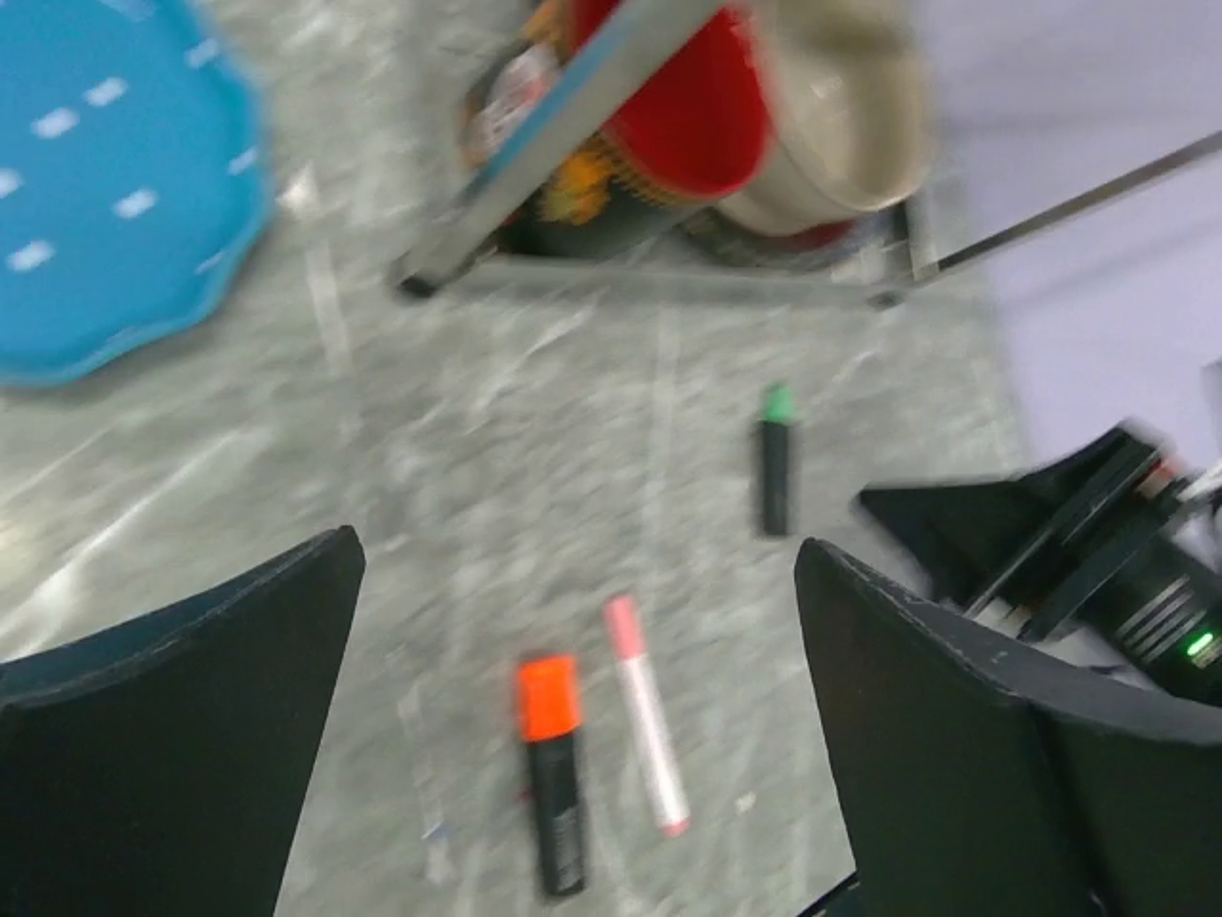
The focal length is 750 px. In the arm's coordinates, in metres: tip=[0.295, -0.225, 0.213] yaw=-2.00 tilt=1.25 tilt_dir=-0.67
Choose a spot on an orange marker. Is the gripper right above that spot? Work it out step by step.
Orange marker: at (548, 702)
Going straight down, the gripper lands at: (311, 615)
Gap right in the image ≈ 0.105 m
Gap up in the image ≈ -0.032 m
Image right, in the arm's axes = (cos(yaw), sin(yaw)) = (cos(-2.00), sin(-2.00)) = (-0.416, -0.909)
Image up, in the arm's axes = (-sin(yaw), cos(yaw)) = (0.909, -0.416)
Move = gap right · image right + gap up · image up = 0.105 · (-0.416, -0.909) + (-0.032) · (0.909, -0.416) = (-0.073, -0.082) m
Target = tip + move = (0.295, -0.225) + (-0.073, -0.082) = (0.222, -0.307) m
Length of the move = √((-0.073)² + (-0.082)²) = 0.110 m
Lined up (within 0.02 m)? 0.110 ≥ 0.02, so no
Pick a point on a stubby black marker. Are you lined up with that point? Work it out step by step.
Stubby black marker: at (778, 405)
Going straight down, the gripper lands at: (311, 615)
Gap right in the image ≈ 0.261 m
Gap up in the image ≈ 0.147 m
Image right, in the arm's axes = (cos(yaw), sin(yaw)) = (cos(-2.00), sin(-2.00)) = (-0.416, -0.909)
Image up, in the arm's axes = (-sin(yaw), cos(yaw)) = (0.909, -0.416)
Move = gap right · image right + gap up · image up = 0.261 · (-0.416, -0.909) + 0.147 · (0.909, -0.416) = (0.025, -0.298) m
Target = tip + move = (0.295, -0.225) + (0.025, -0.298) = (0.320, -0.523) m
Length of the move = √(0.025² + (-0.298)²) = 0.299 m
Lined up (within 0.02 m)? 0.299 ≥ 0.02, so no
